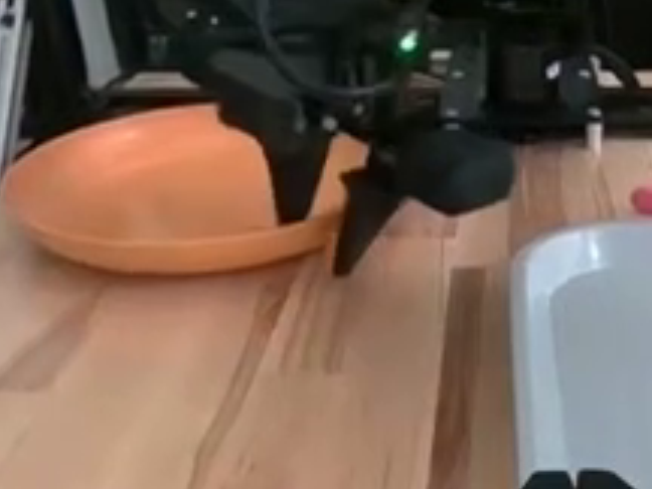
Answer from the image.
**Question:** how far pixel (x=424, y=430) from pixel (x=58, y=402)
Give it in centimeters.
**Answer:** approx. 17.1 centimeters

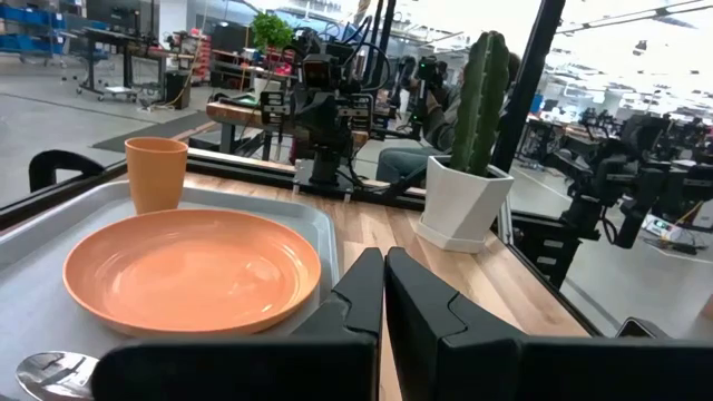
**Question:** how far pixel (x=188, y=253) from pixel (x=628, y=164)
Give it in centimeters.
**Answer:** approx. 84.5 centimeters

